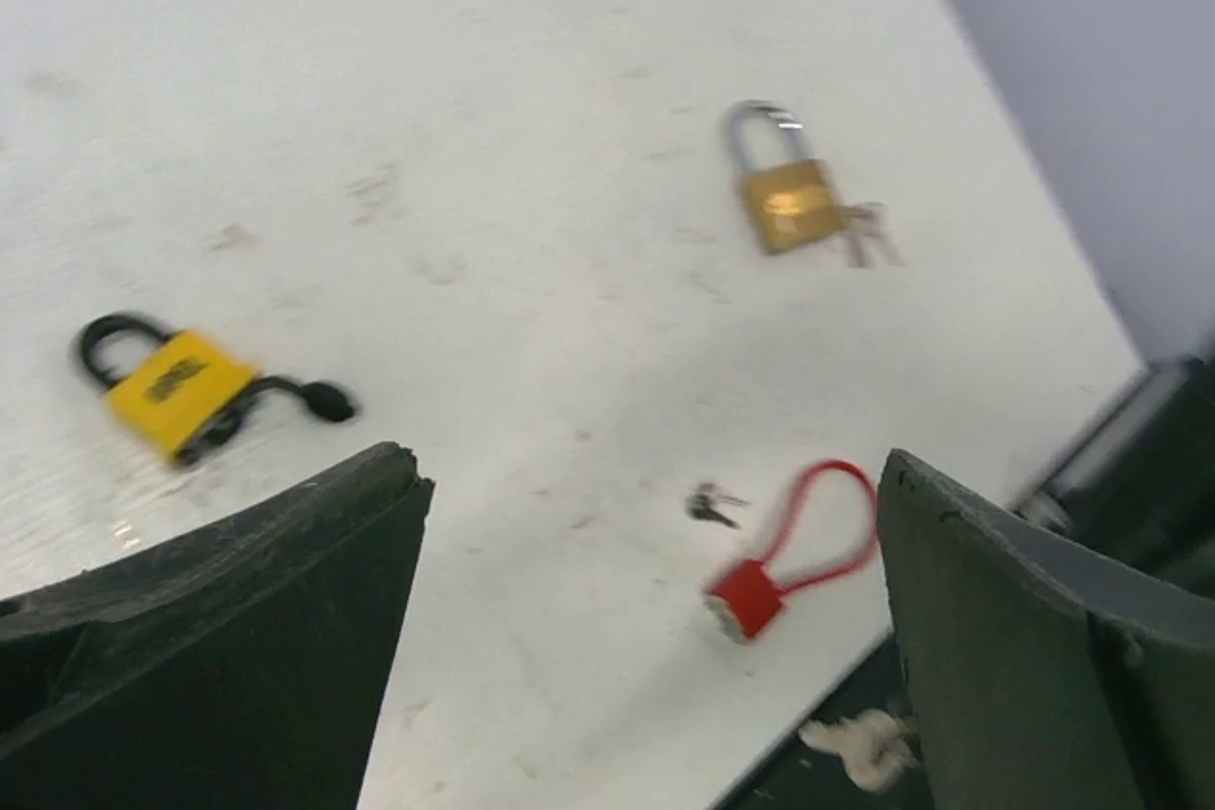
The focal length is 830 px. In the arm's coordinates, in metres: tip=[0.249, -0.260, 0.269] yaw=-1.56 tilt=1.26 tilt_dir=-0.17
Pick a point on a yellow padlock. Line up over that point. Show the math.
Yellow padlock: at (791, 199)
Where the gripper would land: (371, 564)
Offset right in the image ~ 0.224 m
Offset up in the image ~ 0.237 m
Image right, in the arm's axes = (cos(yaw), sin(yaw)) = (cos(-1.56), sin(-1.56)) = (0.011, -1.000)
Image up, in the arm's axes = (-sin(yaw), cos(yaw)) = (1.000, 0.011)
Move = offset right * image right + offset up * image up = 0.224 * (0.011, -1.000) + 0.237 * (1.000, 0.011) = (0.239, -0.221) m
New position = tip + move = (0.249, -0.260) + (0.239, -0.221) = (0.488, -0.481) m
Length of the move = sqrt(0.239**2 + (-0.221)**2) = 0.326 m
Lined up before moving (within 0.02 m)? 0.326 >= 0.02, so no
